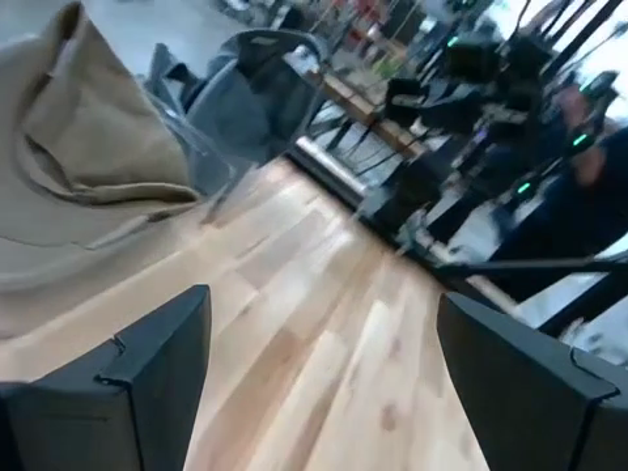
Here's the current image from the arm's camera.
### How far is the point at (478, 71) from where the picture was taken?
520 millimetres.

### Compute the depth of the point at (168, 123) in camera coordinates.
457 millimetres.

### Quick one: the point at (215, 276) or the point at (67, 325), which is farther out from the camera?
The point at (215, 276).

### I need the actual distance from the tan hat at pixel (38, 144) to the point at (359, 195), not the on-screen one.
633 millimetres.

